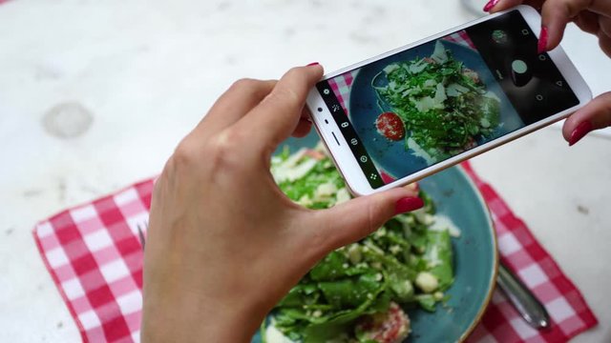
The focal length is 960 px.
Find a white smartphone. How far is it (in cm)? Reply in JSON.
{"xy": [443, 101], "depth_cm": 60.9}
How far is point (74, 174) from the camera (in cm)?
75.8
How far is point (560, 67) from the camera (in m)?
0.606
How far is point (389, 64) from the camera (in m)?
0.615
